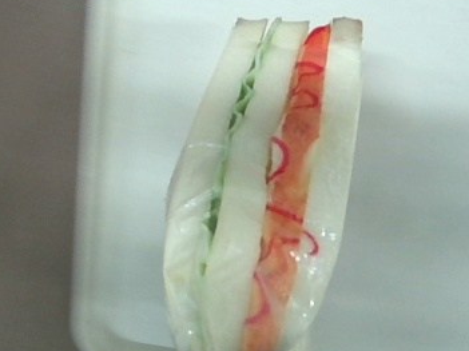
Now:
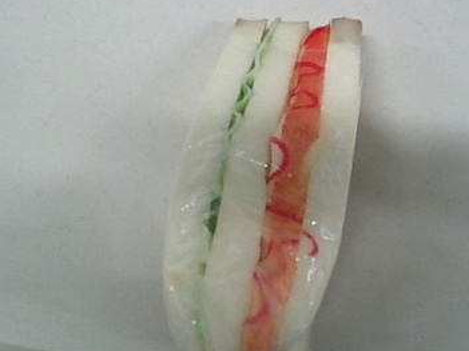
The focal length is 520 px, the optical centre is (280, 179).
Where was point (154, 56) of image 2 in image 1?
hidden
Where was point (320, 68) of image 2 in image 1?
moved
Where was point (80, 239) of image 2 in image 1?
hidden
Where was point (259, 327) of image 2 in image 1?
moved
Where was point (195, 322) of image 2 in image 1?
moved
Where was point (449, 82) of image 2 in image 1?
out of view
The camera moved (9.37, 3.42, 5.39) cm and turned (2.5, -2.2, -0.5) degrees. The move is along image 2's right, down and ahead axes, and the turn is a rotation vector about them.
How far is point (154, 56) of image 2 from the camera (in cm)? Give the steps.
Same point in image 1: hidden, so can't triangulate
Estimated depth ≈ 20.9 cm
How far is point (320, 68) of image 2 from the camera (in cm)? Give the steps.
Same point in image 1: it moved, so can't triangulate
Estimated depth ≈ 15.4 cm
